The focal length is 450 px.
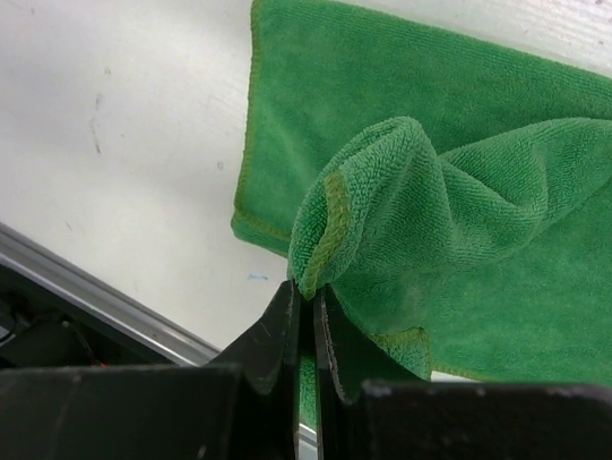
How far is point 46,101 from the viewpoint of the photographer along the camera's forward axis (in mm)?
310

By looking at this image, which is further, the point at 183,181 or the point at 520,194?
the point at 183,181

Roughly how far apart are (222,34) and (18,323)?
13.03 inches

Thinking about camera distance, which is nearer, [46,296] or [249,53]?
[249,53]

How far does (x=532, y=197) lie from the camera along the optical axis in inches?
7.26

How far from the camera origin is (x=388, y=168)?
128mm

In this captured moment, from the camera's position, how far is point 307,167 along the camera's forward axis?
253 millimetres

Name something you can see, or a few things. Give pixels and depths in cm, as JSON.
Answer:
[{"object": "green towel", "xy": [484, 177], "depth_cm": 18.8}]

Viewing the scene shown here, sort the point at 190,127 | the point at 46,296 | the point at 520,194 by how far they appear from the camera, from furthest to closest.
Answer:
the point at 46,296
the point at 190,127
the point at 520,194

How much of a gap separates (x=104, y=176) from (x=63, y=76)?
69 mm

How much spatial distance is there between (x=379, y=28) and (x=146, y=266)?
23.8cm

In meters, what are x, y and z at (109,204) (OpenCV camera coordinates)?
(-0.145, -0.019, 0.329)

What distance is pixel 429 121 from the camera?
0.222 m

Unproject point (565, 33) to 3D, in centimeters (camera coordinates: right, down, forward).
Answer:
(11.2, -8.5, 19.1)

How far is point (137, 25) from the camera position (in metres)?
0.262

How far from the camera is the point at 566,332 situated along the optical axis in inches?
9.13

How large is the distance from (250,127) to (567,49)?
16.3 cm

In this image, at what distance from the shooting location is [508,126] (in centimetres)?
20.9
